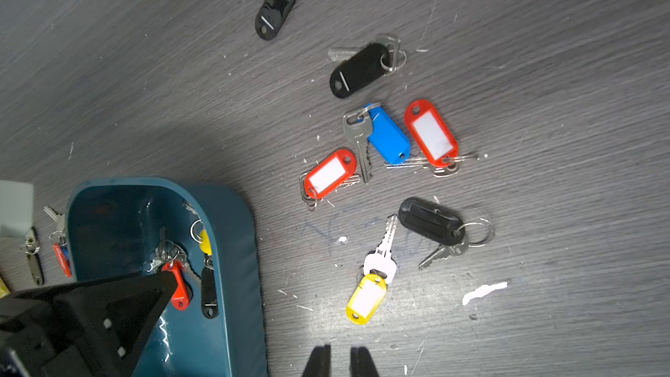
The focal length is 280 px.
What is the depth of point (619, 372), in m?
0.19
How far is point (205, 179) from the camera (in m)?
0.28
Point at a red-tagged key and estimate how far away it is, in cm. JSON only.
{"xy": [436, 142], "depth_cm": 19.8}
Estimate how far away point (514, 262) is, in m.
0.20
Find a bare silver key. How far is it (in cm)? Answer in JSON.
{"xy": [358, 128], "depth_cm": 21.7}
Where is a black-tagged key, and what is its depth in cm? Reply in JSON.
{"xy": [431, 220], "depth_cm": 20.8}
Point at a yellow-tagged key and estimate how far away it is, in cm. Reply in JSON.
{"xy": [372, 288], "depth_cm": 23.2}
